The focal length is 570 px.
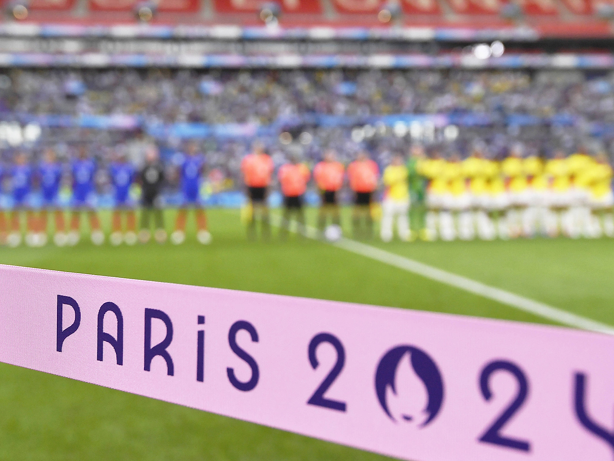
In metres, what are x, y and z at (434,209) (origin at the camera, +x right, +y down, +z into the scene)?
(2.80, -0.46, 12.55)

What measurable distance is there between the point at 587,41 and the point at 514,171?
32.0m

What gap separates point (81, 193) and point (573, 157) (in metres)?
10.5

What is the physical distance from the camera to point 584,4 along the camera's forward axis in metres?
38.8

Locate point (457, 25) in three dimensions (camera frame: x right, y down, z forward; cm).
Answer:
(970, -1326, 3666)

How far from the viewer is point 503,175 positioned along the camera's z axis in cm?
1234

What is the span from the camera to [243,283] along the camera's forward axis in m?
6.88

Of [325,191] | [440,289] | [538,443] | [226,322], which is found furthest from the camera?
[325,191]

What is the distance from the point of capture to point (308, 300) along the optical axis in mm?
1068

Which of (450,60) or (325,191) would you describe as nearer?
(325,191)

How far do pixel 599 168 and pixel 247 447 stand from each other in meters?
11.5

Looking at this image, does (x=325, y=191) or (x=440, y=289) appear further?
(x=325, y=191)

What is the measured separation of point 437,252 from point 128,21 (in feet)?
103

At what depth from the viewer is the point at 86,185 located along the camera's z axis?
39.5 feet

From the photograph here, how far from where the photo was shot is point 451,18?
122 ft

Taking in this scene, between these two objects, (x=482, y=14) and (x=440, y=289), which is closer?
(x=440, y=289)

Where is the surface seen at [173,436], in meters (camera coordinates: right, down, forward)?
(-0.69, 1.06, 2.92)

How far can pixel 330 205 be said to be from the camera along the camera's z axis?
12451mm

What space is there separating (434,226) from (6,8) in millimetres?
33298

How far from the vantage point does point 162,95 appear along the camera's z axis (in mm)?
33018

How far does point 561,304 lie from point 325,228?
8834 millimetres

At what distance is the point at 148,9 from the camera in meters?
35.8

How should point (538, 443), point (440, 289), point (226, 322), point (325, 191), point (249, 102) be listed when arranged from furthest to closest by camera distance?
point (249, 102) > point (325, 191) > point (440, 289) > point (226, 322) > point (538, 443)
